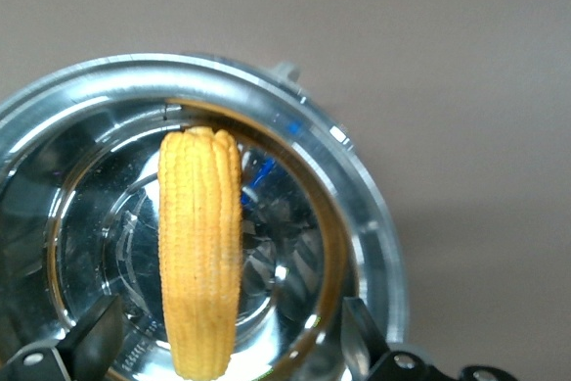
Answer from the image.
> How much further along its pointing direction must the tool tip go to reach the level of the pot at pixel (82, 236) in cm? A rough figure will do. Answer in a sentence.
Along where the gripper points, the separation between its tips and the pot at pixel (82, 236) is 10 centimetres.
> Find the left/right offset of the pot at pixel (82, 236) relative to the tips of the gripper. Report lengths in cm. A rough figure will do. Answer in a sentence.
The arm's lateral step to align the jaws with the pot at pixel (82, 236) is 11 centimetres left.
